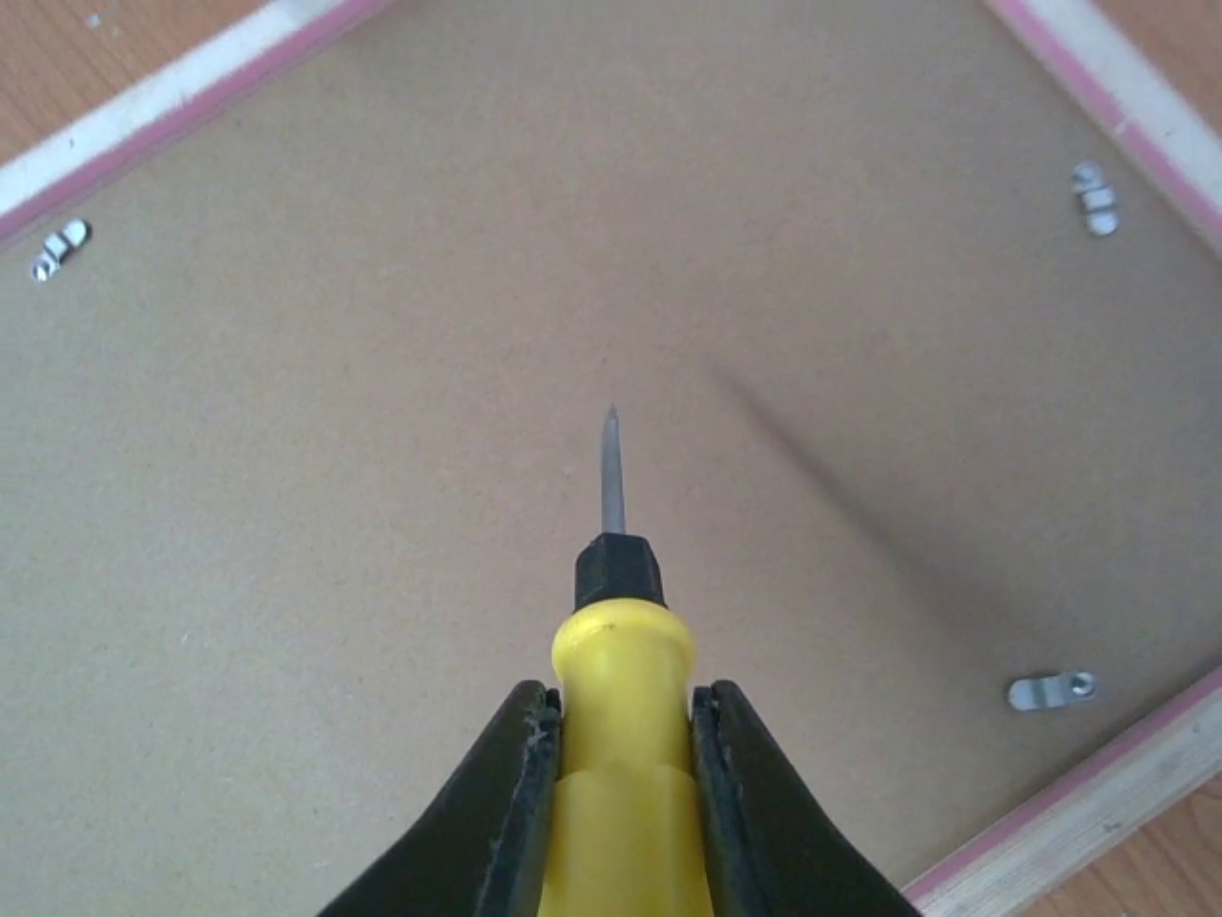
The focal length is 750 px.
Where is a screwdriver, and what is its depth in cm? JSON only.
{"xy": [621, 772], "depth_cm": 6.9}
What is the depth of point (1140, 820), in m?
0.197
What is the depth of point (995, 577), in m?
0.211
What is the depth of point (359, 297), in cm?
23.1
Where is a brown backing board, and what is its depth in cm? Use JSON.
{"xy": [325, 367], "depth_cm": 22.8}
